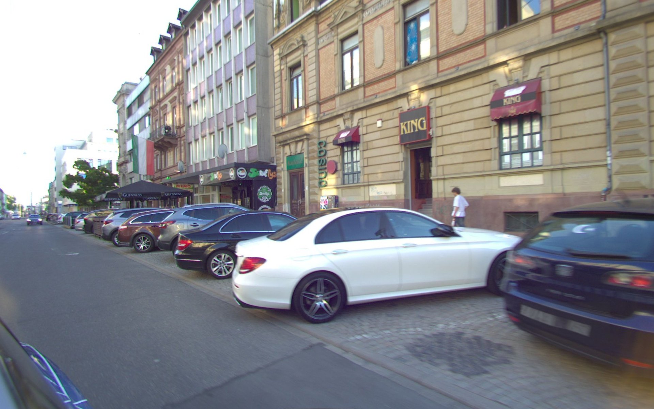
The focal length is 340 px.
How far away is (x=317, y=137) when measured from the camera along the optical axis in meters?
15.9

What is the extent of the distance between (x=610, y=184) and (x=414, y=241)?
21.0 feet

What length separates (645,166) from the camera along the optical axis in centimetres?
746

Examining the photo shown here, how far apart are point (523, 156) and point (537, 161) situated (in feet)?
1.21

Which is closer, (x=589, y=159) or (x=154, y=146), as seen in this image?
(x=589, y=159)

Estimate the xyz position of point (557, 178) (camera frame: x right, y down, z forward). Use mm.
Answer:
(6120, -617, 8819)

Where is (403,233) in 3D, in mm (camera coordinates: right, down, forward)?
(1142, 416, 4768)

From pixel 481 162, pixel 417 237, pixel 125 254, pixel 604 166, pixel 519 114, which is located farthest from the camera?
pixel 125 254

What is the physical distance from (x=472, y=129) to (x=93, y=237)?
2309cm

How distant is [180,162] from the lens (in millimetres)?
30348

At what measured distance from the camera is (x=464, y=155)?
10.7 meters

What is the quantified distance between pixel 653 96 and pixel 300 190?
42.6 feet

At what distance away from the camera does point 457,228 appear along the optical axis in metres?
4.89

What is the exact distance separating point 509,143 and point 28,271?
13671 millimetres

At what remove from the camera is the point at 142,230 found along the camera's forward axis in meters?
12.2

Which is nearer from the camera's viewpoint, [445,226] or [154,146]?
[445,226]

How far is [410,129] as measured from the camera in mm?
11871

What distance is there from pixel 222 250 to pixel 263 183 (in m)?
11.2

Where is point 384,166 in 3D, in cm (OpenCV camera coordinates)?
(240, -138, 1308)

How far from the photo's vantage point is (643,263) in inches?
92.0

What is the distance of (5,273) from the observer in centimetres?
885

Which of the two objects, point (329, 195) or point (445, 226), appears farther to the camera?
point (329, 195)

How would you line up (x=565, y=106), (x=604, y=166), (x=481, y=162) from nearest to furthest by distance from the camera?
(x=604, y=166), (x=565, y=106), (x=481, y=162)
